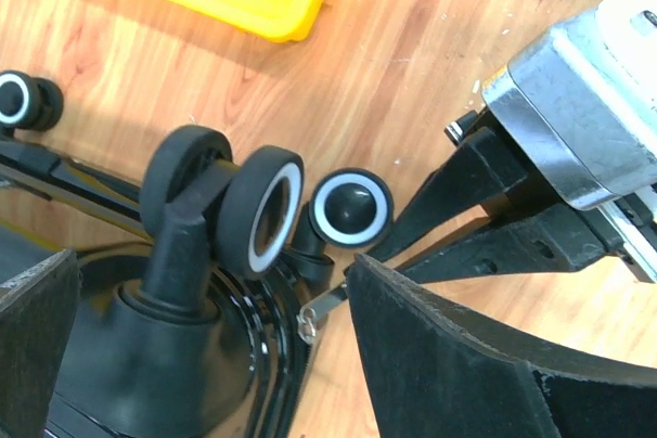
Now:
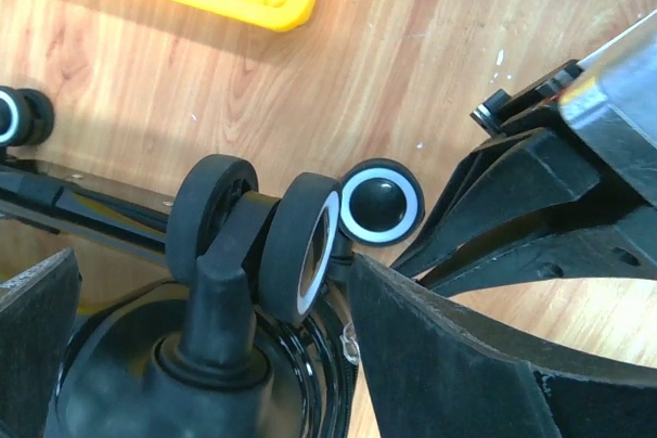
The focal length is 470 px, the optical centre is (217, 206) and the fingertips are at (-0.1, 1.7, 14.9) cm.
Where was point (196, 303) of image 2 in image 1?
[160, 243]
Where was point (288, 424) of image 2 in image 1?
[234, 379]
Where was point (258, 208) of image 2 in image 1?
[224, 171]
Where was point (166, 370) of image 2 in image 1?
[126, 302]
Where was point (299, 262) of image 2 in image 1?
[252, 217]
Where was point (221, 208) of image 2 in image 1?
[193, 171]
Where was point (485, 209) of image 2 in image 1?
[436, 204]
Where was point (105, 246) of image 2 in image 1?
[93, 215]
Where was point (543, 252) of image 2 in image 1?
[482, 247]
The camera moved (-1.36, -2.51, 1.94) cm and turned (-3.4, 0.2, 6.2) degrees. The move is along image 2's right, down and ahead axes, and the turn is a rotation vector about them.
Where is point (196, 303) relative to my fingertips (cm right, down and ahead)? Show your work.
Match in image 1: (160, 243)
Lens distortion: small
Corrected for the turn = (160, 243) rotated by (3.4, -0.2, -6.2) degrees = (161, 221)
Disparity in y = 221 − 303 = -82 px
Pixels from centre = 221 − 206 = 15 px
Depth = (focal length × move down − pixels from centre × move ahead) / disparity = (470 × (-2.51) − 15 × 1.94) / (-82) = (-1179.7 − 29.1) / (-82) = -1208.8 / (-82) = 14.7 cm
Right of the camera = (x − centre x) × depth / focal length = (196 − 217) × 14.7 / 470 = -0.7 cm
Down from the camera = (y − centre y) × depth / focal length = (303 − 206) × 14.7 / 470 = 3.0 cm
Offset = (right, down, depth) − fingertips = (-0.7, 3.0, 14.7) − (-0.1, 1.7, 14.9) = (-0.6, 1.3, -0.2) cm
Between the fingers? yes
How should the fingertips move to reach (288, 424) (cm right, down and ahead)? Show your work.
Match in image 1: (234, 379)
Lens distortion: small
Corrected for the turn = (234, 379) rotated by (3.4, -0.2, -6.2) degrees = (249, 345)
Disparity in y = 345 − 424 = -79 px
Pixels from centre = 345 − 206 = 139 px
Depth = (focal length × move down − pixels from centre × move ahead) / disparity = (470 × (-2.51) − 139 × 1.94) / (-79) = (-1179.7 − 269.66) / (-79) = -1449.36 / (-79) = 18.3 cm
Right of the camera = (x − centre x) × depth / focal length = (288 − 217) × 18.3 / 470 = 2.8 cm
Down from the camera = (y − centre y) × depth / focal length = (424 − 206) × 18.3 / 470 = 8.5 cm
Offset = (right, down, depth) − fingertips = (2.8, 8.5, 18.3) − (-0.1, 1.7, 14.9) = (2.9, 6.8, 3.4) cm
Between the fingers? no
